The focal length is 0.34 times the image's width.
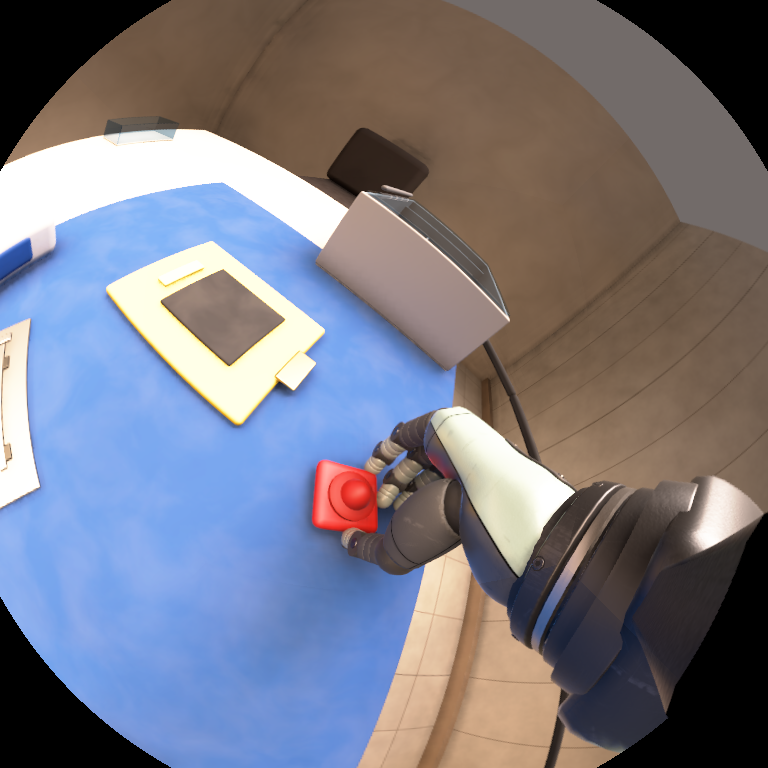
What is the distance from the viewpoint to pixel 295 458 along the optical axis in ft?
0.58

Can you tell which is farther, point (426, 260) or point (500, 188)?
point (500, 188)

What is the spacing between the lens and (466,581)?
3.319ft

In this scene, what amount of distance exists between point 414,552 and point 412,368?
260mm

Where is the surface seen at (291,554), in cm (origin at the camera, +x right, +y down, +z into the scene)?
(-5.9, 10.8, 13.6)

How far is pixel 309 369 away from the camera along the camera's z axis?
21.7 centimetres

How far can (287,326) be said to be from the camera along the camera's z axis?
0.23 metres

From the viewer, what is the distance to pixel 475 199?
143.3 centimetres

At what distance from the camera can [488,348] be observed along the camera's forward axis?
49.5 centimetres

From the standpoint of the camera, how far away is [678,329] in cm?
75.2

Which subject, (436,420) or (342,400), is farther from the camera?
(342,400)

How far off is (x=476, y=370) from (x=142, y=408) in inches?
92.80

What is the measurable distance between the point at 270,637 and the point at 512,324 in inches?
87.03

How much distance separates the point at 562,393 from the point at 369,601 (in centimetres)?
169.8

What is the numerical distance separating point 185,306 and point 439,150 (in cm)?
195.6

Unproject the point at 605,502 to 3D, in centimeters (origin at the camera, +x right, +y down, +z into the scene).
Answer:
(5.9, 3.2, 4.8)

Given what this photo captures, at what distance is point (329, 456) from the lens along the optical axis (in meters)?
0.20

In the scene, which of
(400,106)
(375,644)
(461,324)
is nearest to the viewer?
(375,644)

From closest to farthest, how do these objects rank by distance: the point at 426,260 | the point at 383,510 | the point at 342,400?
the point at 383,510, the point at 342,400, the point at 426,260

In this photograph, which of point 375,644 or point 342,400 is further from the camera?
point 342,400

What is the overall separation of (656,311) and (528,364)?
1.11 metres

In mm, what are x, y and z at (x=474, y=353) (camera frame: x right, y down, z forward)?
(775, -261, 2167)

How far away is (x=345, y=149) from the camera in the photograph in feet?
3.69
